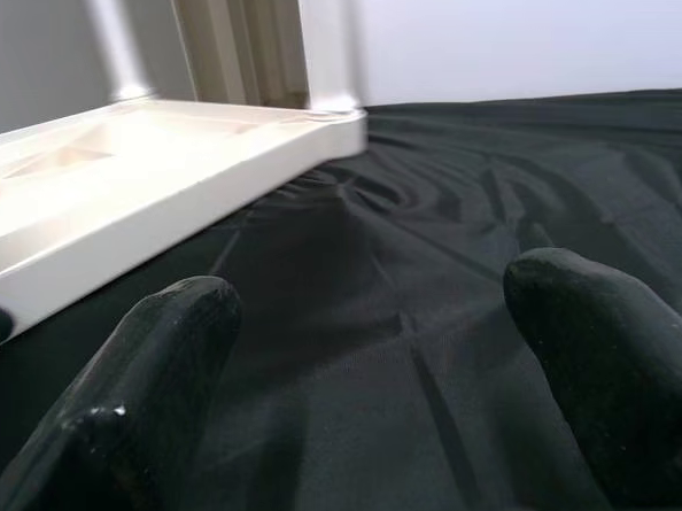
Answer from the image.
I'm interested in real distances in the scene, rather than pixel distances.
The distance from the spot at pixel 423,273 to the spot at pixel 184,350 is 17.9 cm.
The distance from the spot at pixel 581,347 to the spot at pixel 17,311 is 24.6 cm.
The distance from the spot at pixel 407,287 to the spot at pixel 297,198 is 15.3 cm.
